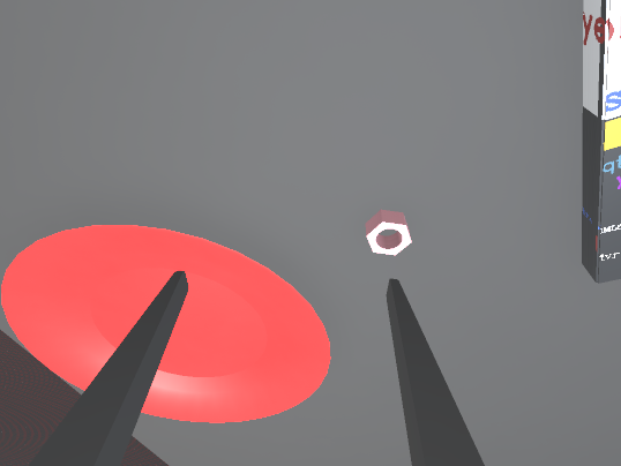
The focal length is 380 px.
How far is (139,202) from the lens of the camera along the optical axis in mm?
252

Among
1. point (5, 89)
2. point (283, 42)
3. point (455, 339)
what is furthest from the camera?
point (455, 339)

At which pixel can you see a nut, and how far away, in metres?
(389, 240), 0.252 metres

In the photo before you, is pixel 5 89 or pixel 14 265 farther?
pixel 14 265

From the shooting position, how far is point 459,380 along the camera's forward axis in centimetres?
36.2

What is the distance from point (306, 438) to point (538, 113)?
0.43m

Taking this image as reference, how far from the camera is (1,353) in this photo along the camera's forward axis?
215.4 centimetres

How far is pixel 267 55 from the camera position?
0.19 m

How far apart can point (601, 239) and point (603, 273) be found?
32 mm

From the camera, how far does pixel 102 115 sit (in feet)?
0.71

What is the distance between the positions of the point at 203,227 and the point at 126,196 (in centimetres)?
5.3

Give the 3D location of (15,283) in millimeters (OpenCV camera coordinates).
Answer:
(-215, 36, 279)

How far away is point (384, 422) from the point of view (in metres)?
0.42

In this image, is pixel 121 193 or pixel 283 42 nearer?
pixel 283 42

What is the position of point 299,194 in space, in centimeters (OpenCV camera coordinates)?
(-0.7, -2.5, 24.0)

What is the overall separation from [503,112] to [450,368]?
24.5 cm

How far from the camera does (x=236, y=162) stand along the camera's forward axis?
0.23 meters

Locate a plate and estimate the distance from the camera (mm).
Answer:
[215,340], 339 mm

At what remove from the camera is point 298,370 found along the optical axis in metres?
0.34
